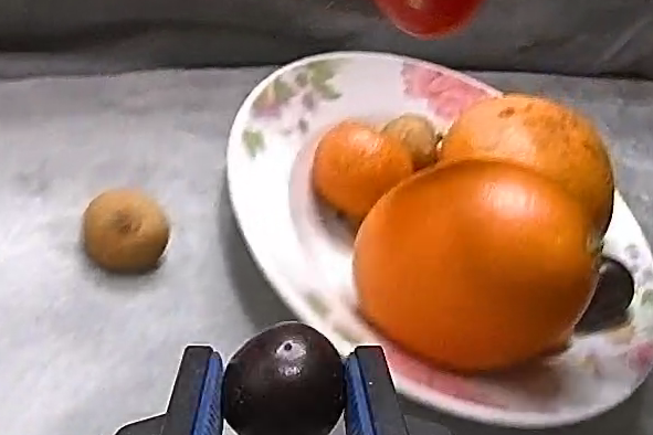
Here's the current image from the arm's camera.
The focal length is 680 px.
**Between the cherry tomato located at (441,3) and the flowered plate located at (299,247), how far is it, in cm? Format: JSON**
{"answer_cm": 9.3}

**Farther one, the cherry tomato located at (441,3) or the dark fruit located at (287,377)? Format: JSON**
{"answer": "cherry tomato"}

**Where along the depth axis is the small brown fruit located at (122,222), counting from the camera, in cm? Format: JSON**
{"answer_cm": 20.4}

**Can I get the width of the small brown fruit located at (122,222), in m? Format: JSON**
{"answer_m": 0.027}

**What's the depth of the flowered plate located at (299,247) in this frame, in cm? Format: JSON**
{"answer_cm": 22.1}

